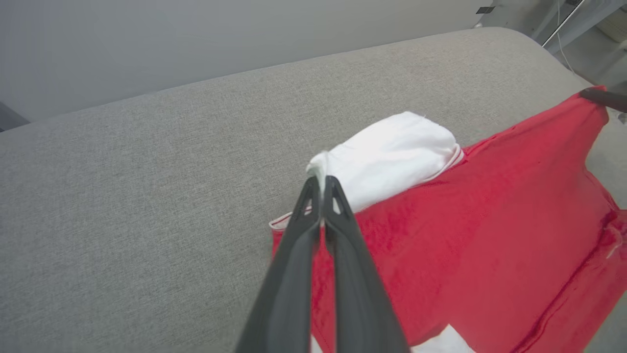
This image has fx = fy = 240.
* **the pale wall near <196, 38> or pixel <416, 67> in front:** Pixel <416, 67>.
